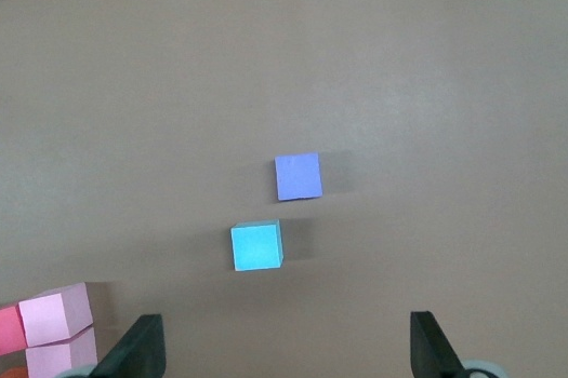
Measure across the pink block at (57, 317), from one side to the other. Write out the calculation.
Actual span ≈ 6.7 cm
Edge pixels: (51, 291), (62, 339)
Apparent span = √((62 − 51)² + (339 − 291)²) = 49 px
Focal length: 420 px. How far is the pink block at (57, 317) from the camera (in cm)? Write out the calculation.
Distance from the camera = focal length × actual span ÷ apparent span = 420 × 6.7 ÷ 49 = 57.4 cm
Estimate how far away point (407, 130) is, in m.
0.620
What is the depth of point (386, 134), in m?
0.620
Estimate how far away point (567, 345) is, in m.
0.618
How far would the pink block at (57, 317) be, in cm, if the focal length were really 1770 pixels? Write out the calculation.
Distance from the camera = focal length × actual span ÷ apparent span = 1770 × 6.7 ÷ 49 = 242.0 cm
